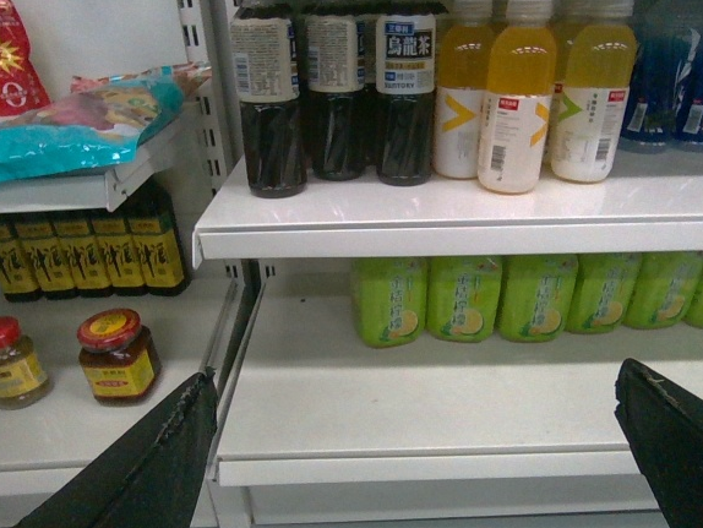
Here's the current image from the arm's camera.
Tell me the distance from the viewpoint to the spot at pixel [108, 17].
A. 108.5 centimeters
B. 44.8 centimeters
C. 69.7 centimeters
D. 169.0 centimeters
C. 69.7 centimeters
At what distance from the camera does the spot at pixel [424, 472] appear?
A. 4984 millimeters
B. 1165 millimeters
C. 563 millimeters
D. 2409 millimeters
C. 563 millimeters
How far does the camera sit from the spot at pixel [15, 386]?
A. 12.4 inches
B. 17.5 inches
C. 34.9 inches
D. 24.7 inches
D. 24.7 inches
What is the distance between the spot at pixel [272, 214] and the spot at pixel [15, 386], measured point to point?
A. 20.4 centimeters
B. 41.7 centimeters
B. 41.7 centimeters
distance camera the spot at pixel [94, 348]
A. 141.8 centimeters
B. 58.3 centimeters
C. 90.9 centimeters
B. 58.3 centimeters
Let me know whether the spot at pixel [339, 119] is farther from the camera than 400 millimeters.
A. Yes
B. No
A. Yes
